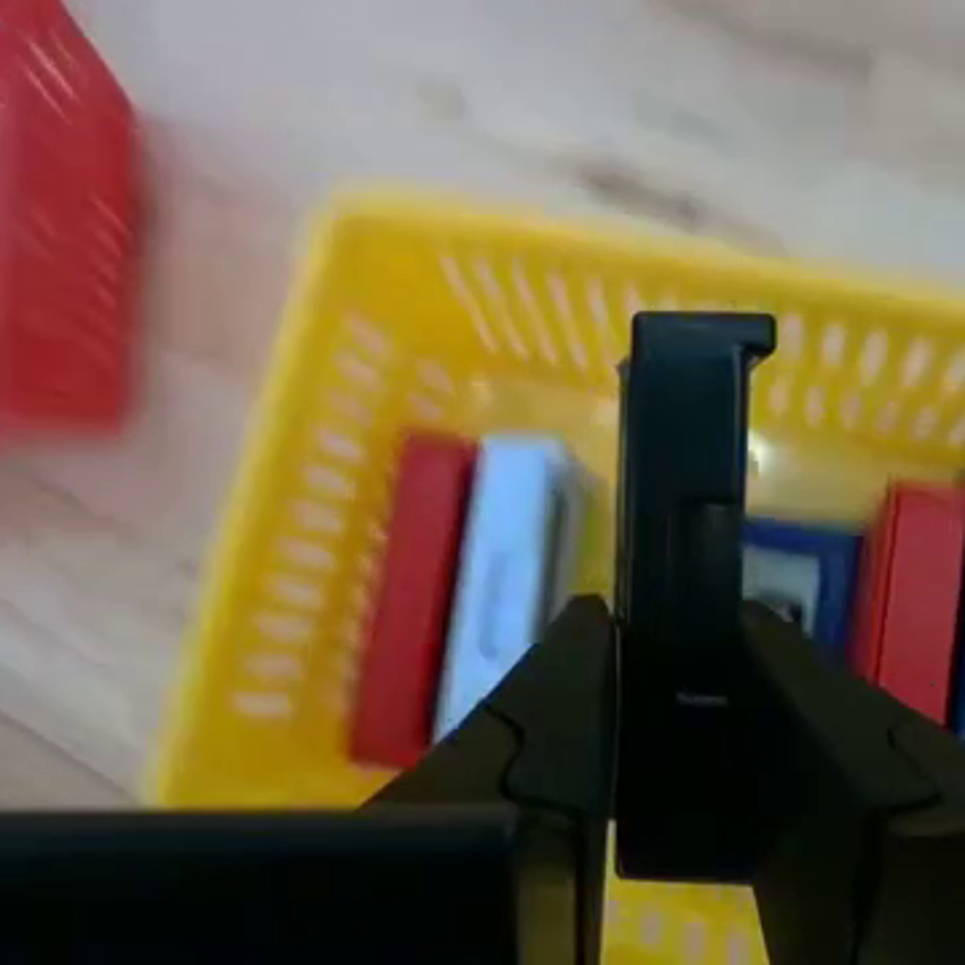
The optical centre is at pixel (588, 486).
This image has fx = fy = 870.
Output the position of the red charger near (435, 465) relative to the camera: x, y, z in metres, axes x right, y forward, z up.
(-0.029, 0.165, 0.004)
